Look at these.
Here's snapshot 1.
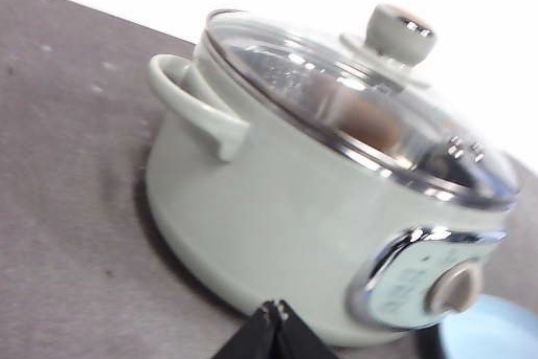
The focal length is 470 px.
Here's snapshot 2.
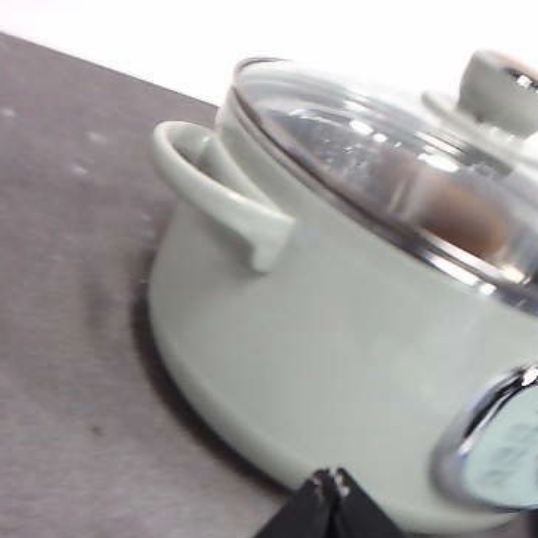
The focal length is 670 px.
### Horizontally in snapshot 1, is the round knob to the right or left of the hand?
right

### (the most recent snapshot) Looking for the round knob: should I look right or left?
right

